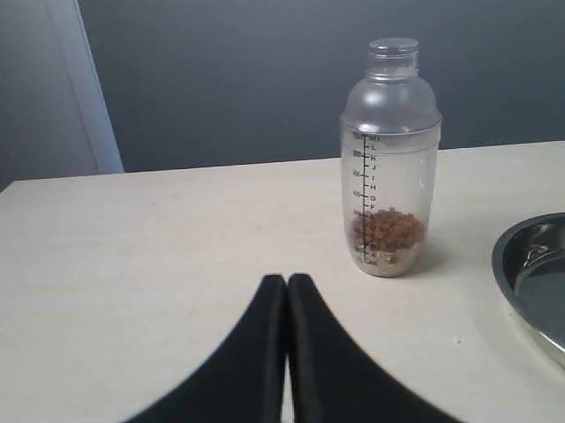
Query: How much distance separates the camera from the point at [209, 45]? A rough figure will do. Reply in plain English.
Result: Along the camera's viewing axis, the point at [209, 45] is 94 cm out.
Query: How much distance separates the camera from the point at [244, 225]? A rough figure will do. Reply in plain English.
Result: Along the camera's viewing axis, the point at [244, 225] is 55 cm out.
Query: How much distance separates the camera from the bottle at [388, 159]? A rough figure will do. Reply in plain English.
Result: Along the camera's viewing axis, the bottle at [388, 159] is 37 cm out.
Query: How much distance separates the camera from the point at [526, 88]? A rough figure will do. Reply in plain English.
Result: Along the camera's viewing axis, the point at [526, 88] is 98 cm out.
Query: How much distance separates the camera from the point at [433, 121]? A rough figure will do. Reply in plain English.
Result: Along the camera's viewing axis, the point at [433, 121] is 37 cm out.
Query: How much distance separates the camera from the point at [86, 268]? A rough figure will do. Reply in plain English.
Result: Along the camera's viewing axis, the point at [86, 268] is 49 cm out.
